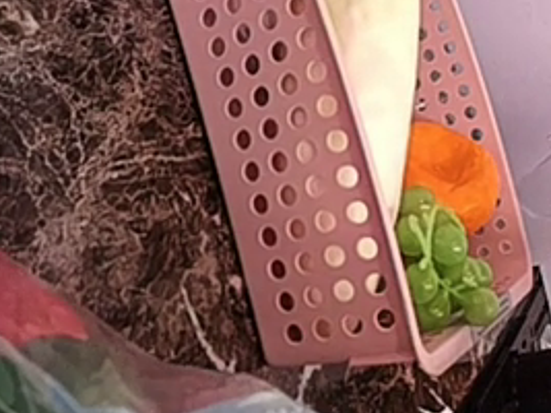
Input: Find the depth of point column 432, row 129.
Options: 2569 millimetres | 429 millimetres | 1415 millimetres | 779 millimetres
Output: 429 millimetres
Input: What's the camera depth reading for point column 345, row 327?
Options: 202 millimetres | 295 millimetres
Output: 295 millimetres
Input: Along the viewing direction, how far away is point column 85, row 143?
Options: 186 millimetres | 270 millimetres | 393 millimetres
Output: 270 millimetres
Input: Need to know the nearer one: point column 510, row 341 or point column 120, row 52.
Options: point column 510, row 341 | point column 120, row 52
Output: point column 120, row 52
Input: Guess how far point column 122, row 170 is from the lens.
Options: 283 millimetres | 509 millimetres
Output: 283 millimetres
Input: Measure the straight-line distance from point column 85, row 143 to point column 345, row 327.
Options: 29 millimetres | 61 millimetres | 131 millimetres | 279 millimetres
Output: 131 millimetres
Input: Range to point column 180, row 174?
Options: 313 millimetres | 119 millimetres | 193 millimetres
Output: 313 millimetres
